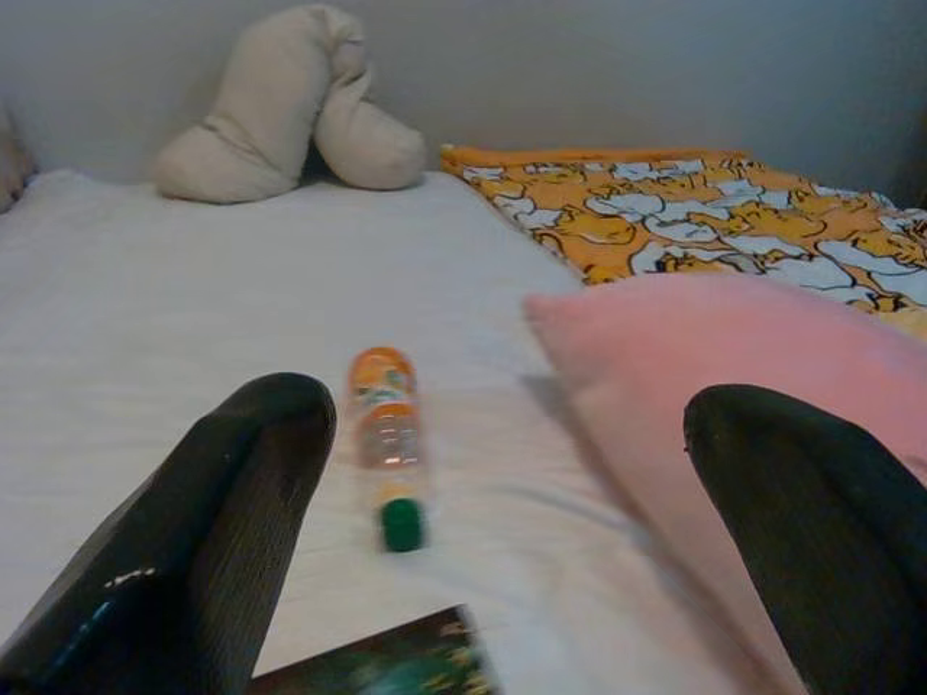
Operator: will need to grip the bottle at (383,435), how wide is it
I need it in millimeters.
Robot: About 46 mm, judging by the image.
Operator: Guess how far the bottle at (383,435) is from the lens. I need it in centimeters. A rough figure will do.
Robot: Somewhere near 42 cm.
